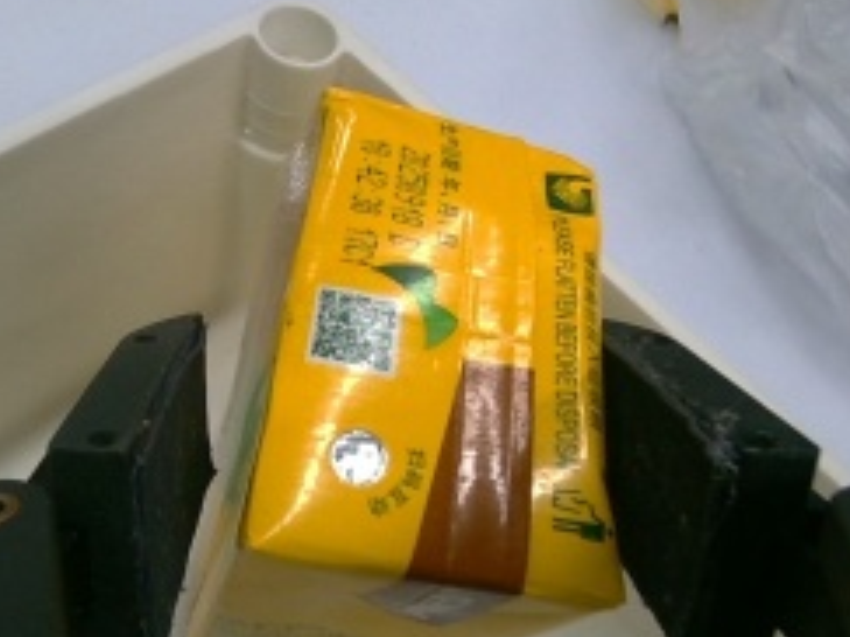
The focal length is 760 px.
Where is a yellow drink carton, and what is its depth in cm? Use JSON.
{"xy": [414, 537], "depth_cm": 7.5}
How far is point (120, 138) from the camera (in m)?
0.137
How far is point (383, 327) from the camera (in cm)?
8.3
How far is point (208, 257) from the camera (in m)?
0.188
